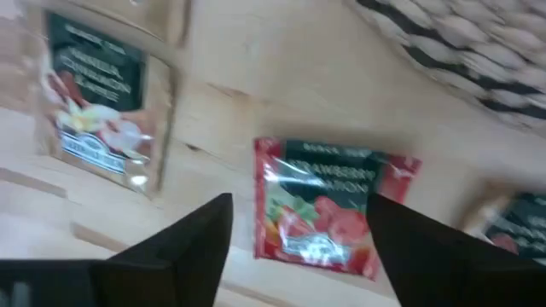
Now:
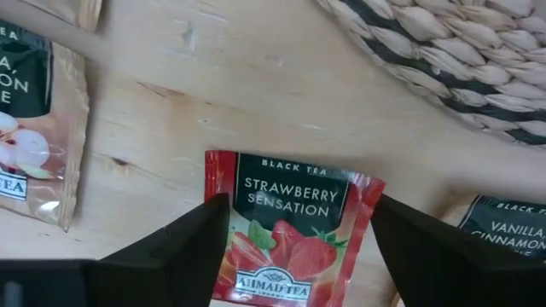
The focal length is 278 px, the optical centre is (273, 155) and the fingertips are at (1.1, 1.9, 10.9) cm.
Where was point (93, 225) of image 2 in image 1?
[171, 196]
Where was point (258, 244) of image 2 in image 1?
[302, 215]
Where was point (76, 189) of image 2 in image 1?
[159, 168]
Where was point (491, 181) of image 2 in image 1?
[532, 177]
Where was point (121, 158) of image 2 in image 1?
[194, 144]
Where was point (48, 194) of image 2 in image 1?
[139, 170]
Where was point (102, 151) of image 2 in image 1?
[180, 138]
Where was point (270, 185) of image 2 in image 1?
[311, 165]
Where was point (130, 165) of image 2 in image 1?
[201, 150]
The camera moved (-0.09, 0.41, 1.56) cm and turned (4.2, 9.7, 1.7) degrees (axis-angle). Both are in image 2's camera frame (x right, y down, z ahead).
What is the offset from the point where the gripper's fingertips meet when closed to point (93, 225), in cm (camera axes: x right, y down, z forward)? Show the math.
Same point in image 1: (171, 196)
Lens distortion: small, but the parallax is too slight for a reliable depth
Depth: about 10.8 cm
Right of the camera = (x - centre x) * depth / focal length = (93 - 273) * 10.8 / 278 = -7.0 cm
Down from the camera = (y - centre y) * depth / focal length = (225 - 155) * 10.8 / 278 = 2.7 cm
From the fingertips = (right, down, depth) - fingertips = (-7.0, 2.7, 10.8) - (1.1, 1.9, 10.9) = (-8.1, 0.8, -0.1) cm
Is that point where the fingertips would close? no
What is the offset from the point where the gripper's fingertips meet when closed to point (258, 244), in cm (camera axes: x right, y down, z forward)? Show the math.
Same point in image 1: (302, 215)
Lens distortion: small
Without the rotation = (302, 215) rotated by (-4.2, -9.7, -1.7) degrees = (257, 236)
Parallax in y = 236 - 244 = -8 px, too small to triangulate
Depth: about 9.8 cm
Right of the camera = (x - centre x) * depth / focal length = (258 - 273) * 9.8 / 278 = -0.5 cm
Down from the camera = (y - centre y) * depth / focal length = (244 - 155) * 9.8 / 278 = 3.1 cm
From the fingertips = (right, down, depth) - fingertips = (-0.5, 3.1, 9.8) - (1.1, 1.9, 10.9) = (-1.6, 1.2, -1.1) cm
Is that point where the fingertips would close? yes
